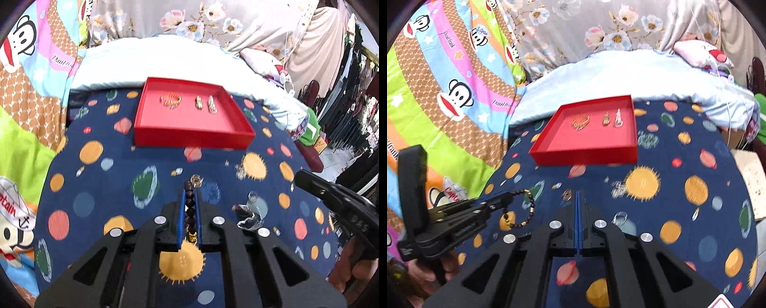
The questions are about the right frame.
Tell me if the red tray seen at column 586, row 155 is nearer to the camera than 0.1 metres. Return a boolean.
false
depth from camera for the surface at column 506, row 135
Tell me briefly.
Maybe 0.559 metres.
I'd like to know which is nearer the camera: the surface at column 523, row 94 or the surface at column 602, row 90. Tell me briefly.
That's the surface at column 602, row 90.
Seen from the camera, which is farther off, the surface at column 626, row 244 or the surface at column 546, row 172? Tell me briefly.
My answer is the surface at column 546, row 172.
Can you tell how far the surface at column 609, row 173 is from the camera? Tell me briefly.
Maybe 0.287 metres.
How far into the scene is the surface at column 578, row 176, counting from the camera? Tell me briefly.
About 0.308 metres from the camera.
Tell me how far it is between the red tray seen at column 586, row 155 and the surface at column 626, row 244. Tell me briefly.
The distance is about 0.240 metres.
